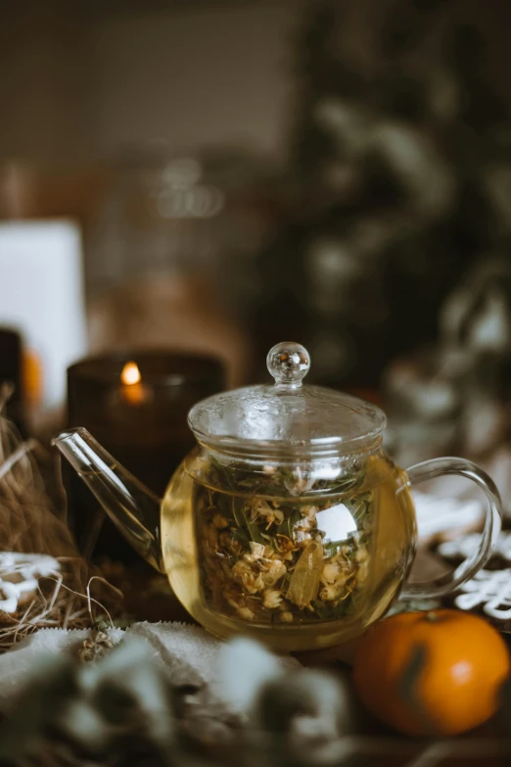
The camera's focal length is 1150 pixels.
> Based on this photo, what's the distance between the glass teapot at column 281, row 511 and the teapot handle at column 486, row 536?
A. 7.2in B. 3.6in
B
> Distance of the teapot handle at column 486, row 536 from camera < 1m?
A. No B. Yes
B
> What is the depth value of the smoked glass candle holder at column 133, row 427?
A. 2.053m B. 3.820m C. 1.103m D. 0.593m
D
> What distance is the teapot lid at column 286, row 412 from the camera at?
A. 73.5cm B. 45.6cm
B
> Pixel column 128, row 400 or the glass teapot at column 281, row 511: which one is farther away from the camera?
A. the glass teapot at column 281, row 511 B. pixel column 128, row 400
B
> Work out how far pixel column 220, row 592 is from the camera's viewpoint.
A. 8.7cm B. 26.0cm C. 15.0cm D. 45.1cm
D
